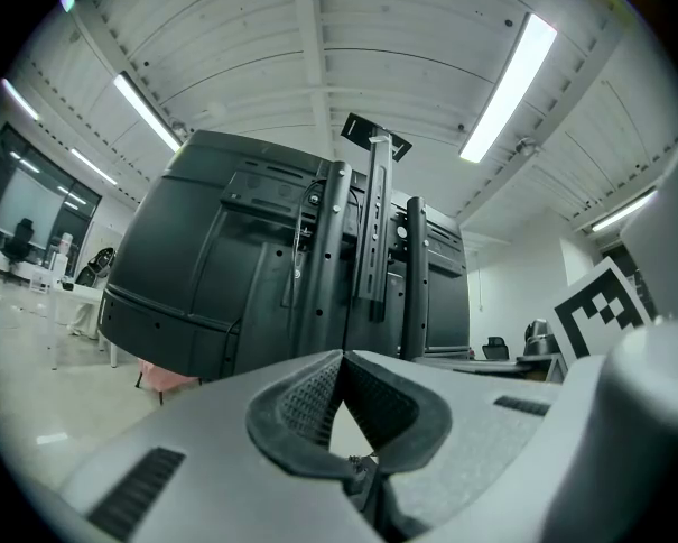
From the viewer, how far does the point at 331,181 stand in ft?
1.037

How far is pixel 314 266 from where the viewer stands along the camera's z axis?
0.271m

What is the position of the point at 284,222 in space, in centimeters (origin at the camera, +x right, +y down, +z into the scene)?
(-11.1, -9.8, 32.6)

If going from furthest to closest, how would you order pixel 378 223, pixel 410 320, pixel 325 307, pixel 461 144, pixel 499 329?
pixel 499 329, pixel 461 144, pixel 378 223, pixel 410 320, pixel 325 307

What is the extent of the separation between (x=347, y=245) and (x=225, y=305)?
11.26 inches

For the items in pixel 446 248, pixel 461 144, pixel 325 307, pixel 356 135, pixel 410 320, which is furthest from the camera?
pixel 461 144

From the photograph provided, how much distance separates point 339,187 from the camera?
31.3 centimetres

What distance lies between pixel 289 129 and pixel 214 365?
206.3cm

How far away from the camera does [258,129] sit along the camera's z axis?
1439mm

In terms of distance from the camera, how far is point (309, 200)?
0.343 meters

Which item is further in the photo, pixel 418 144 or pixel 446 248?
pixel 418 144

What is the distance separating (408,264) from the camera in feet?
1.179

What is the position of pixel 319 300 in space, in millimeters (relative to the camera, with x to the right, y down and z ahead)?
(-29, 44, 256)

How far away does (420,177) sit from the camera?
71.43 inches

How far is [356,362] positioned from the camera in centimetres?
9.3

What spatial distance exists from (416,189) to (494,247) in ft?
8.148

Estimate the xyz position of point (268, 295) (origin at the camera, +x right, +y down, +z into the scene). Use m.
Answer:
(-0.140, 0.048, 0.321)

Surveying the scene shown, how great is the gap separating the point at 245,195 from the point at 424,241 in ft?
1.273

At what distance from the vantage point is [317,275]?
266 mm

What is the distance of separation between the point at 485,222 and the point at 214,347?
3223 mm

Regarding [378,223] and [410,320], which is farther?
[378,223]

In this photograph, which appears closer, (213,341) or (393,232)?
(213,341)

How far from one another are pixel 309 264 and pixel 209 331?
241 millimetres
